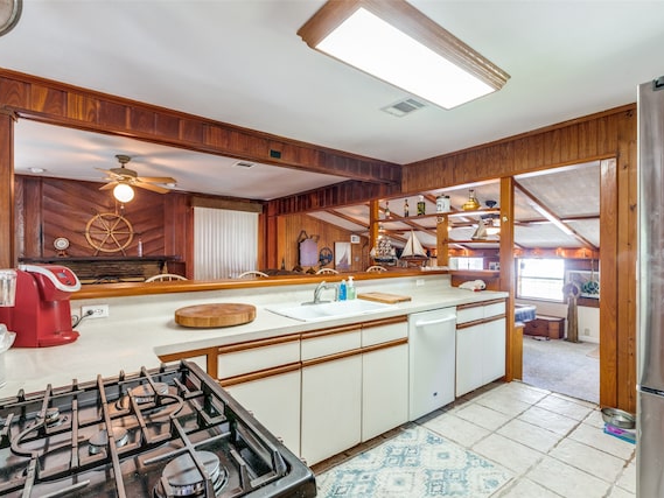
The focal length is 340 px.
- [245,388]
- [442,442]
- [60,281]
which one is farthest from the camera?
[442,442]

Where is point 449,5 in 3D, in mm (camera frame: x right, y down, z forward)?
(521, -1081, 1508)

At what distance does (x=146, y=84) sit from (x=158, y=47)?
18.8 inches

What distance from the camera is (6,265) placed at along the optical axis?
1948mm

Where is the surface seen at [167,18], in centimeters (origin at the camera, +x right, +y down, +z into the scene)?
(-77, -108, 155)

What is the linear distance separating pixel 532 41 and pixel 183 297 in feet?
7.86

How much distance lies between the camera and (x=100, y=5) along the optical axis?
1.47 meters

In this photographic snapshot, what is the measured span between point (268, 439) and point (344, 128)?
2730mm

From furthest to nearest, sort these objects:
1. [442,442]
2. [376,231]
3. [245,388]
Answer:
1. [376,231]
2. [442,442]
3. [245,388]

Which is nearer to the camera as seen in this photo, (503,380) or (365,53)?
(365,53)

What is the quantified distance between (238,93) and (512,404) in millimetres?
3151

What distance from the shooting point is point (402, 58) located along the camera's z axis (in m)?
1.69

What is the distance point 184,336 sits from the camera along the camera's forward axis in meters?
1.53

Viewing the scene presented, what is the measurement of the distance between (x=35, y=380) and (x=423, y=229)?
6.11 m

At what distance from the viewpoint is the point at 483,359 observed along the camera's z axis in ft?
9.66

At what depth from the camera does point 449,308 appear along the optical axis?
2.62 meters

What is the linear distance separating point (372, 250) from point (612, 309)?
2.47 meters

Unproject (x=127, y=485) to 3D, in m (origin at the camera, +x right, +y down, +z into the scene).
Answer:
(-0.35, 0.41, 0.57)

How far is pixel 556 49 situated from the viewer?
184 cm

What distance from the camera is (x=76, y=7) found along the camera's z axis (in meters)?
1.47

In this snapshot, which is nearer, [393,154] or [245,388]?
[245,388]

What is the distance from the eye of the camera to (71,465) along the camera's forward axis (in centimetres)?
57

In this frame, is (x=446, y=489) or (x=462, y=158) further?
(x=462, y=158)
